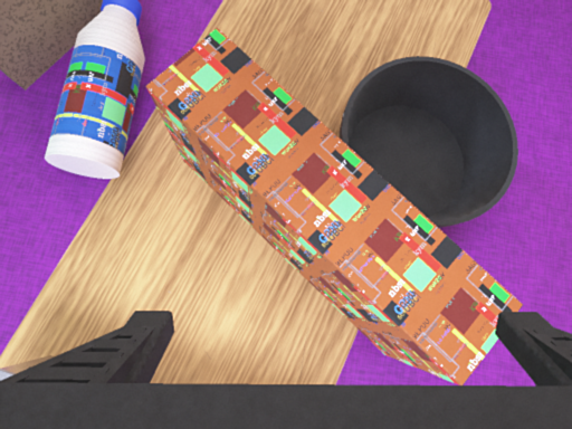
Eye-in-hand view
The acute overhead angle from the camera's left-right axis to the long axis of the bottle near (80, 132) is 84°.
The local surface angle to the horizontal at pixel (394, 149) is 0°.
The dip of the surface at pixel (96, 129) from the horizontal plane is 31°.
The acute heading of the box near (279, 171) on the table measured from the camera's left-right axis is 44°.
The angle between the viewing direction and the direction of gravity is 13°.
